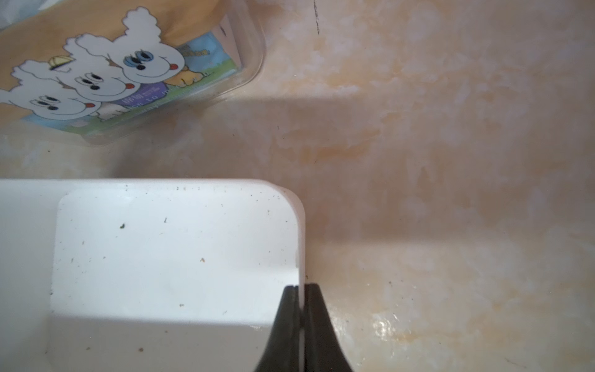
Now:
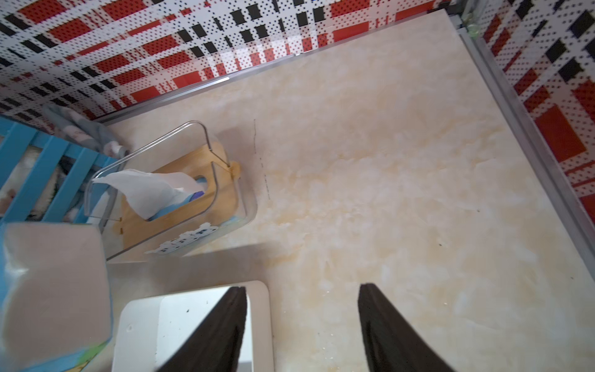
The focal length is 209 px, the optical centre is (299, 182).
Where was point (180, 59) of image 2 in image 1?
out of view
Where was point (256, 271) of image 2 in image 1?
[282, 167]
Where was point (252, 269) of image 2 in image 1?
[274, 162]
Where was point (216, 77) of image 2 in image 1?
out of view
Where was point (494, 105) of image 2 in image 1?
out of view
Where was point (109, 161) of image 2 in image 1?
out of view
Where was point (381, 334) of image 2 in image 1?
on the gripper
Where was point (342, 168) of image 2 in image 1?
out of view
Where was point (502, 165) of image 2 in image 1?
out of view
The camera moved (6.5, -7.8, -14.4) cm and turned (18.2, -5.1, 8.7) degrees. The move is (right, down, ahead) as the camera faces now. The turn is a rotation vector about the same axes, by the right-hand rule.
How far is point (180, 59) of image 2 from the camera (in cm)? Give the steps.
In image 1: out of view, so can't triangulate
Depth by eye: about 44.0 cm
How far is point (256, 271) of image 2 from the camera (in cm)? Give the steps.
In image 1: (282, 167)
Lens distortion: small, but non-square pixels can throw off triangulation
Depth by eye: about 29.9 cm
